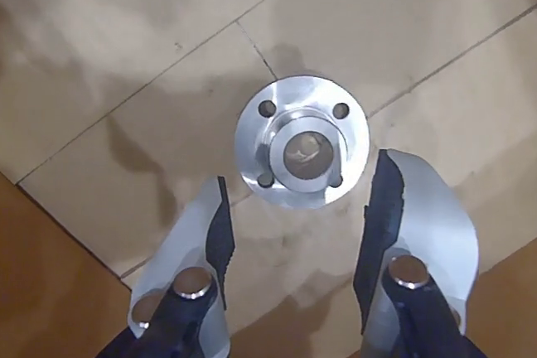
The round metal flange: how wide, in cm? 5.9
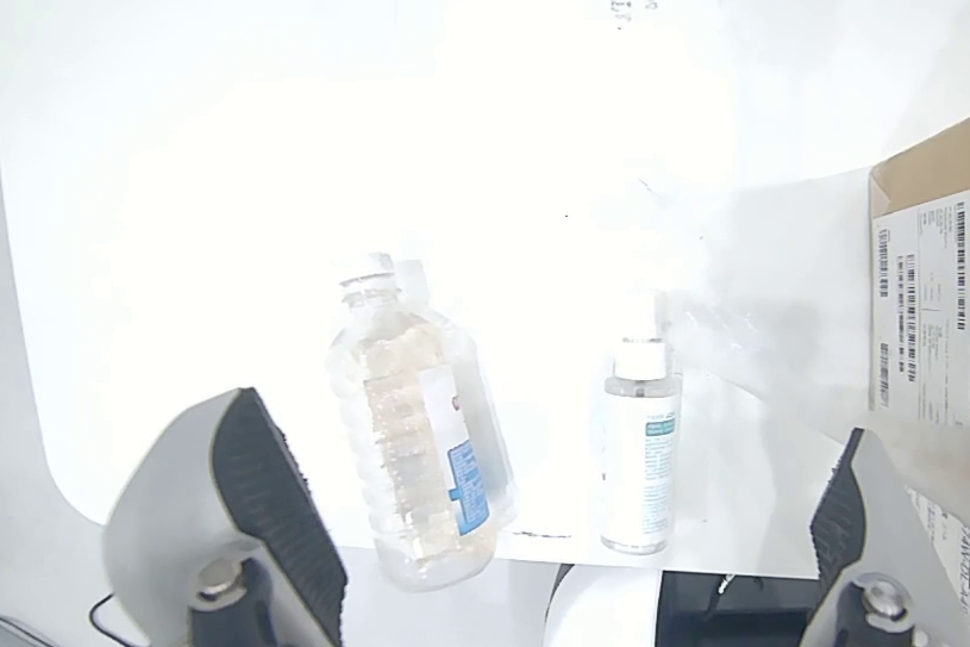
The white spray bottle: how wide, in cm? 4.0
